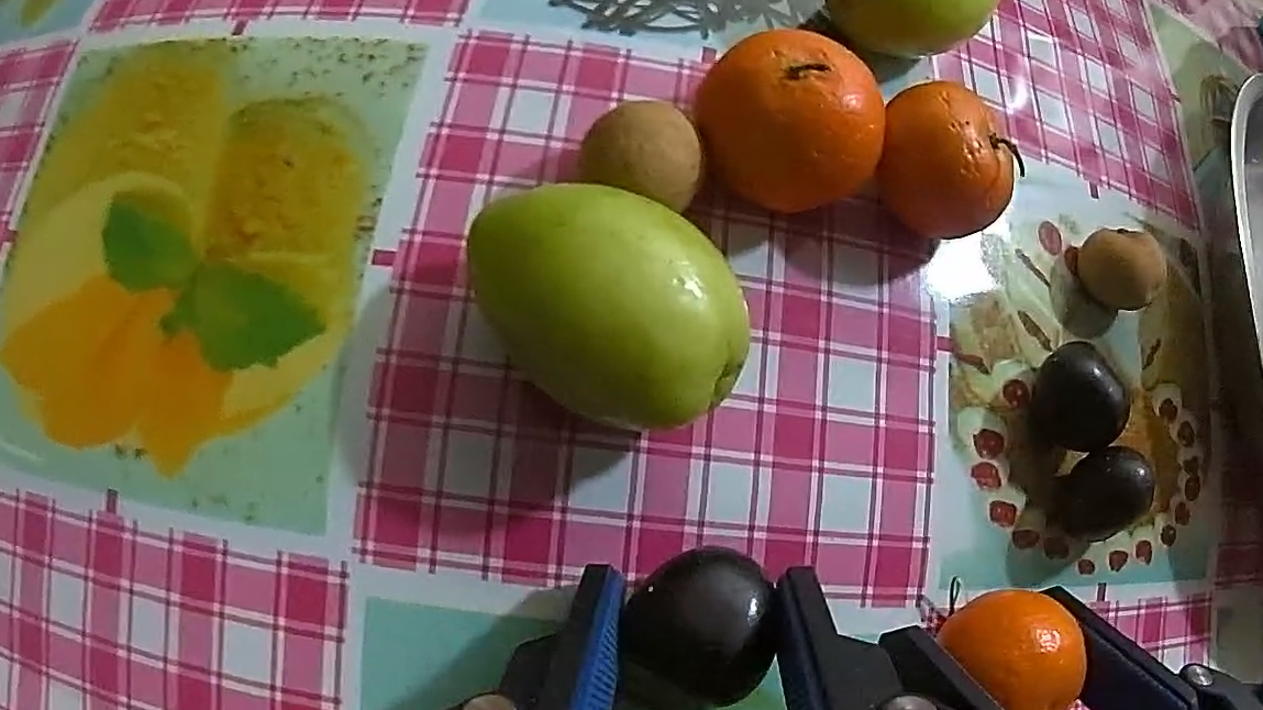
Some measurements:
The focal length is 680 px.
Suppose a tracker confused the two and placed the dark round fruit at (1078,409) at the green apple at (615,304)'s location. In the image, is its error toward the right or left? left
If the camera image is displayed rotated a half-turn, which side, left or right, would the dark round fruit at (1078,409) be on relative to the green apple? left
